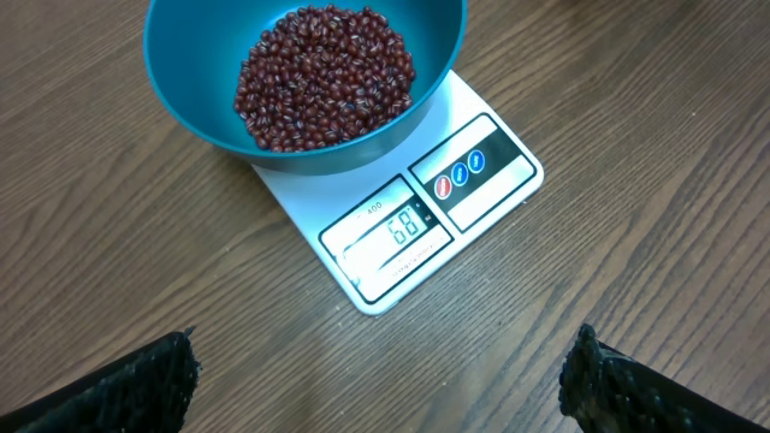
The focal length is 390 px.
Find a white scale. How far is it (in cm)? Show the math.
Position in the image: (389, 217)
Edges: (311, 246), (491, 110)
Size in pixels = √((491 - 311)² + (246 - 110)²) = 226 px
Actual size ≈ 15.1 cm
Depth = focal length · actual size / size in pixels = 390 · 15.1 / 226 = 26.1 cm
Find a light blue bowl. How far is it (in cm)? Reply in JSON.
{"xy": [201, 31], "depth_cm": 23.5}
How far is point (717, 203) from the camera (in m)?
0.259
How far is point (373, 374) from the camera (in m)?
0.239
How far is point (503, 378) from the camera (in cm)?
23.4
